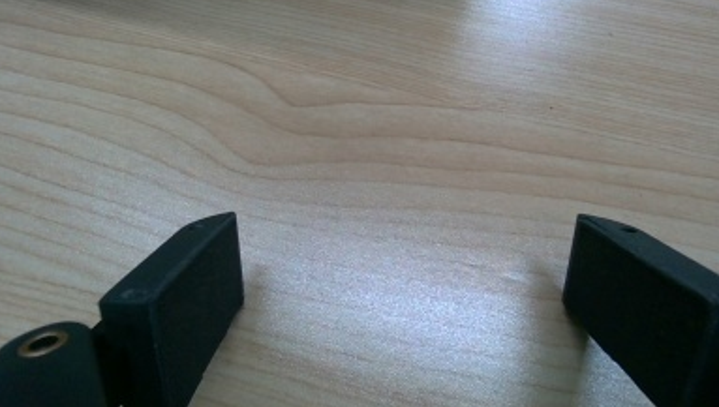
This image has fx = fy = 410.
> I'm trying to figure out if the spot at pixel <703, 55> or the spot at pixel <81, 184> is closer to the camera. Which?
The spot at pixel <81, 184>
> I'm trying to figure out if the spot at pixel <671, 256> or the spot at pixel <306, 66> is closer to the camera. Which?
The spot at pixel <671, 256>
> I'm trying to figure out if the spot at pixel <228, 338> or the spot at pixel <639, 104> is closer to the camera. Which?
The spot at pixel <228, 338>
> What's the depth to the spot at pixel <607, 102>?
135 mm
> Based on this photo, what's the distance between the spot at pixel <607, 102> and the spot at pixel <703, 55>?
47 mm
